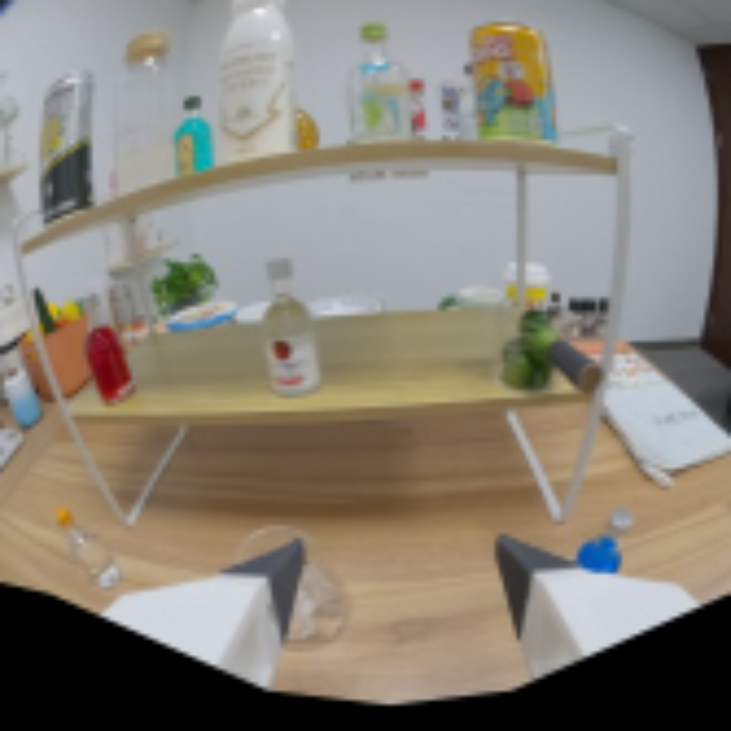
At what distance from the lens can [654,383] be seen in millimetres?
525

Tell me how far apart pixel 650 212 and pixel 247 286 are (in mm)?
2560

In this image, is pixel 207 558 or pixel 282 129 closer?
pixel 282 129

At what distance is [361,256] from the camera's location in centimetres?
202.6

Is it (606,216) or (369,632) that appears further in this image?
(606,216)

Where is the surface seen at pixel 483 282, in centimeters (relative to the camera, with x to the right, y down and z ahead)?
(66.5, -47.3, 206.1)

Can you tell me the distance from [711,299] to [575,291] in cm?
132.7

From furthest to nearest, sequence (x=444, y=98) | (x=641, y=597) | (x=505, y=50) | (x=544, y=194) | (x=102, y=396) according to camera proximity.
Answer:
(x=544, y=194) → (x=444, y=98) → (x=102, y=396) → (x=505, y=50) → (x=641, y=597)

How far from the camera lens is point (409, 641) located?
0.242 metres

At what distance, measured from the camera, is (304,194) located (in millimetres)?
1884

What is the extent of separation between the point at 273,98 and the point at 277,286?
0.131 meters

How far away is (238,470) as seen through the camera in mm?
450

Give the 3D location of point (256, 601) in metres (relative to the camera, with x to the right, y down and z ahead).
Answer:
(-0.030, 0.062, 0.083)

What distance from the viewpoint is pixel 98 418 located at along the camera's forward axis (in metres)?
0.284

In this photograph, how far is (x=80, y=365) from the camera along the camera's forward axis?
684mm

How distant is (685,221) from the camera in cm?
176.5

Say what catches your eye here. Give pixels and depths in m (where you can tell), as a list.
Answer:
- yellow can [514,80]: 0.171 m
- blue cap [601,553]: 0.219 m
- clear bottle [378,85]
- clear glass cup [317,601]
- red label [291,339]: 0.262 m
- wooden table [426,505]: 0.376 m

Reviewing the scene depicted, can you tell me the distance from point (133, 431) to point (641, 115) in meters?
2.837
